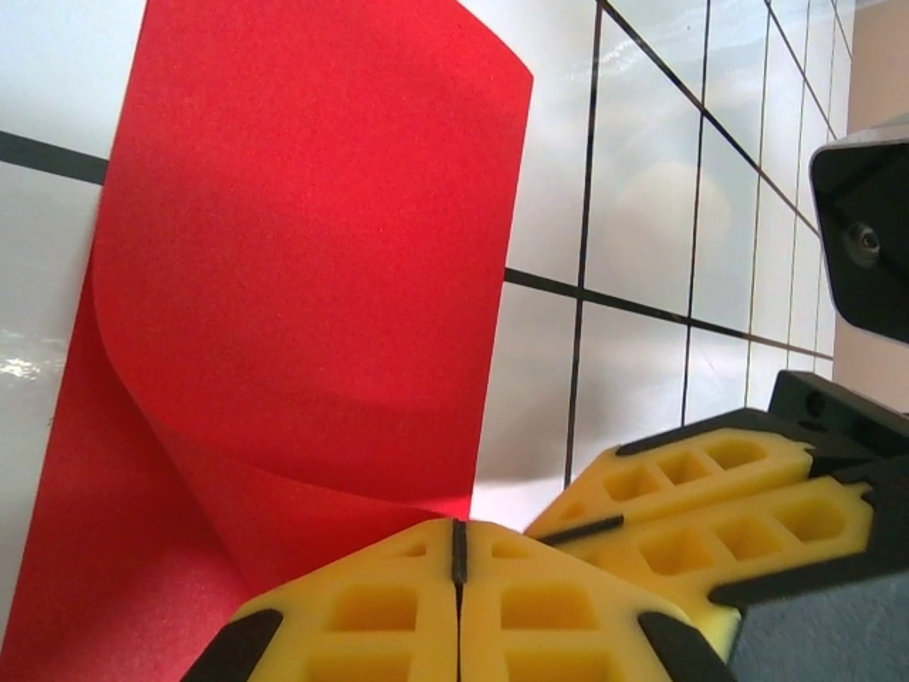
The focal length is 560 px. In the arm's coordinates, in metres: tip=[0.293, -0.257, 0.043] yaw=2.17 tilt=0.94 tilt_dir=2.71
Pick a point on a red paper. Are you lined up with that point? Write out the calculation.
Red paper: pixel (273, 397)
Spot straight below the gripper: (336, 506)
Gap right in the image ≈ -0.014 m
Gap up in the image ≈ 0.024 m
Image right, in the arm's axes = (cos(yaw), sin(yaw)) = (cos(2.17), sin(2.17)) = (-0.564, 0.826)
Image up, in the arm's axes = (-sin(yaw), cos(yaw)) = (-0.826, -0.564)
Move = gap right * image right + gap up * image up = -0.014 * (-0.564, 0.826) + 0.024 * (-0.826, -0.564) = (-0.012, -0.025) m
New position = tip + move = (0.293, -0.257) + (-0.012, -0.025) = (0.281, -0.282) m
Length of the move = sqrt((-0.012)^2 + (-0.025)^2) = 0.028 m
Lined up (within 0.02 m)? 0.028 >= 0.02, so no
